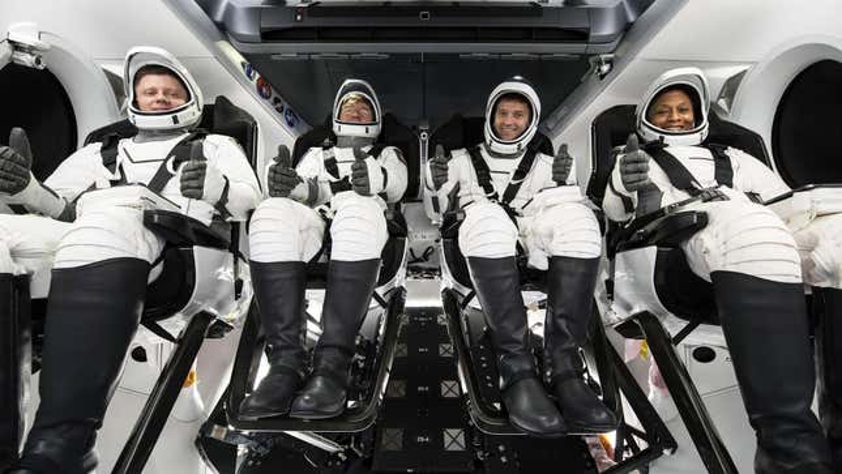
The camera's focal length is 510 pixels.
1. which one is more distant the black glove at x=201, y=176 or the spacesuit helmet at x=170, y=115
Tell me briefly.
Probably the spacesuit helmet.
2. To pick up the spacesuit helmet at x=170, y=115, how wide is it across in metres? Roughly is fine. Tell me briefly.
That'd be about 0.3 m.
3. teleop here, will the black glove at x=201, y=176 fit between the pads at 0.25 m open? Reply YES or NO.
YES.
4. Find the distance between the astronaut at x=548, y=242 and the camera. Measure in metres. Roughly is fine. Tell me briefly.
1.6 m or so.
